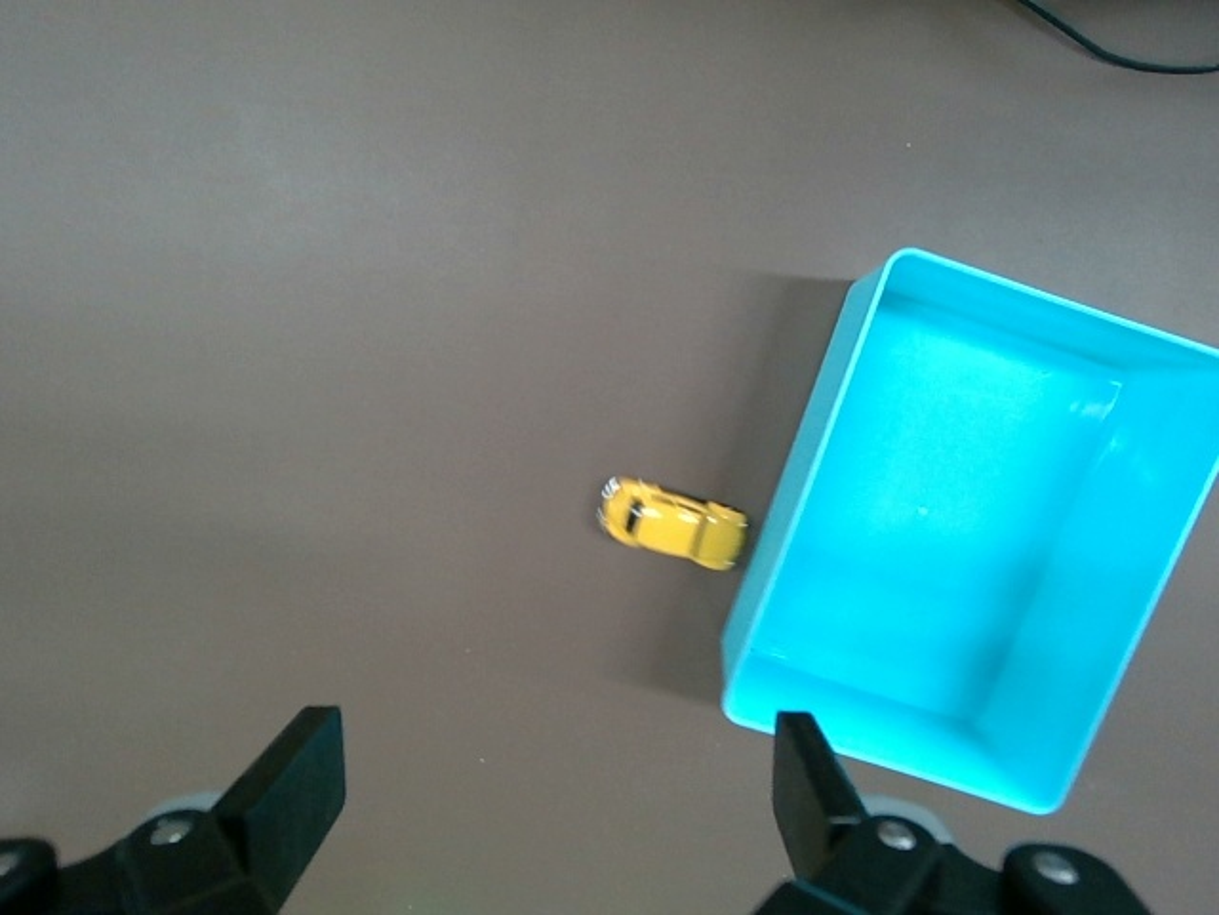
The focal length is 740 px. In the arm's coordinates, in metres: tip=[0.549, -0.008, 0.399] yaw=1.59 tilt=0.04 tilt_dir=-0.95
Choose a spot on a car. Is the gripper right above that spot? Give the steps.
Car: at (671, 523)
Going straight down, the gripper lands at: (612, 465)
Gap right in the image ≈ 0.043 m
Gap up in the image ≈ -0.040 m
Image right, in the arm's axes = (cos(yaw), sin(yaw)) = (cos(1.59), sin(1.59)) = (-0.019, 1.000)
Image up, in the arm's axes = (-sin(yaw), cos(yaw)) = (-1.000, -0.019)
Move = gap right * image right + gap up * image up = 0.043 * (-0.019, 1.000) + (-0.040) * (-1.000, -0.019) = (0.039, 0.044) m
Target = tip + move = (0.549, -0.008) + (0.039, 0.044) = (0.588, 0.036) m
Distance to move = sqrt(0.039^2 + 0.044^2) = 0.059 m
Lined up (within 0.02 m)? 0.059 >= 0.02, so no
